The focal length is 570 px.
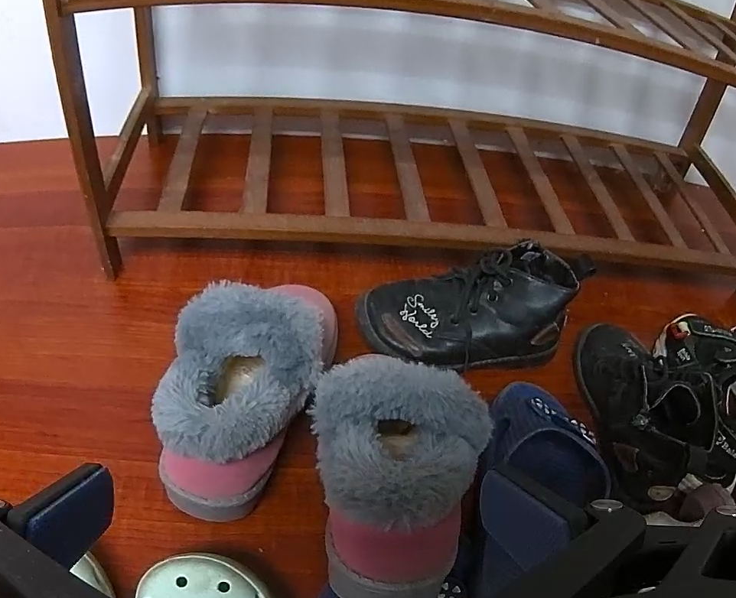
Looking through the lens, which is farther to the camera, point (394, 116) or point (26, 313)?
point (394, 116)

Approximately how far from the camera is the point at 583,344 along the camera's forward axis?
0.45m

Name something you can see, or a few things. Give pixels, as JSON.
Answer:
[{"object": "black lace-up boot", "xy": [472, 316]}, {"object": "navy slipper", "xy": [541, 469]}]

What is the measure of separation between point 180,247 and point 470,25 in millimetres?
377

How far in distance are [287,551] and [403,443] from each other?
123mm

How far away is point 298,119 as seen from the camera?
617 mm

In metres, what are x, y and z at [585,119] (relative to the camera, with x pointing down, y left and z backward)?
(-0.221, -0.271, -0.650)

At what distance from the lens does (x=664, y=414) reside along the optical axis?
35.6cm

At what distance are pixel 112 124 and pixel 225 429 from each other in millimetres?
465

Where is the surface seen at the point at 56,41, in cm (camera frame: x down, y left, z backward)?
(-17.0, 19.3, -30.3)

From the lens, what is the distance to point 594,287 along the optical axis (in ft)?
1.75

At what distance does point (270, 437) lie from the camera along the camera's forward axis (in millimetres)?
309

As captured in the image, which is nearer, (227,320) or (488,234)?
(227,320)

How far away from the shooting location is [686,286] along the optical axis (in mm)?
562

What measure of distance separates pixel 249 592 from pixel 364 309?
22.9 centimetres

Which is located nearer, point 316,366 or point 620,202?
point 316,366

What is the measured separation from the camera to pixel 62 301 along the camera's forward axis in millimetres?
428

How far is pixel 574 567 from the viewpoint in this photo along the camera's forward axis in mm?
76
